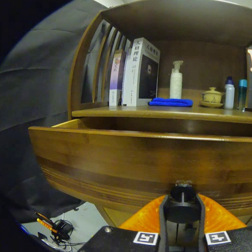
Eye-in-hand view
the drawer knob located at (182, 203) range from camera	10 centimeters.
the point at (177, 145) → the point at (146, 187) length	7 centimeters.
straight-line distance the point at (226, 171) to the drawer knob located at (182, 203)	6 centimeters.
depth to the point at (194, 82)	50 centimeters.
